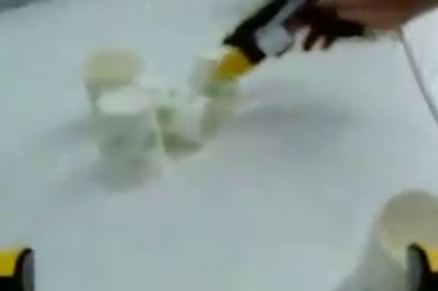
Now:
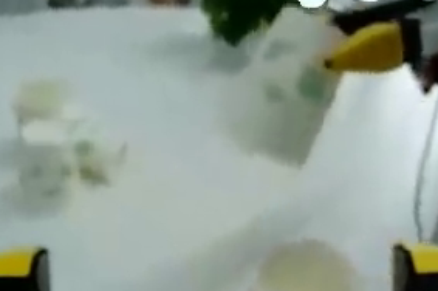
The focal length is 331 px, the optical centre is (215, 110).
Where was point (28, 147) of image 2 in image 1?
[107, 118]
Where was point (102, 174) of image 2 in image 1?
[190, 138]
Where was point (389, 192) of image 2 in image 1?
out of view
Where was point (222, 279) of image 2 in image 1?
[324, 239]
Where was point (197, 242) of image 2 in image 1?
[295, 202]
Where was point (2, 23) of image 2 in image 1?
[56, 7]
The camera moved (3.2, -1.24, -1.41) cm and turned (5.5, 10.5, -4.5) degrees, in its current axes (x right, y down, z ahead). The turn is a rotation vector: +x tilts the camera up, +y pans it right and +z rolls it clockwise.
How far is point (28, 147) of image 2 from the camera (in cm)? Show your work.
In image 1: (107, 118)
Lens distortion: too large to triangulate
Depth by eye ≈ 27.4 cm
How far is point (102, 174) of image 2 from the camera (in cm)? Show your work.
In image 1: (190, 138)
Lens distortion: too large to triangulate
Depth by eye ≈ 35.7 cm
